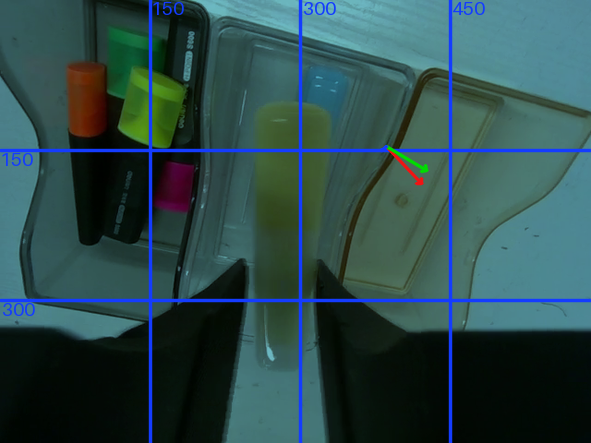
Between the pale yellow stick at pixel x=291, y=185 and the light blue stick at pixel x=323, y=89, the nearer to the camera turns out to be the pale yellow stick.
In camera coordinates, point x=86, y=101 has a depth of 18 cm.
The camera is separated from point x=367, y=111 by 21 cm.
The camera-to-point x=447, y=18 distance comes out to 19 cm.
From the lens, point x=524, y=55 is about 19 cm away.
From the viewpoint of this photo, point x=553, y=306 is 28 cm away.
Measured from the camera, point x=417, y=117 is 21 cm away.
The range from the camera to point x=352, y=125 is 21 cm.
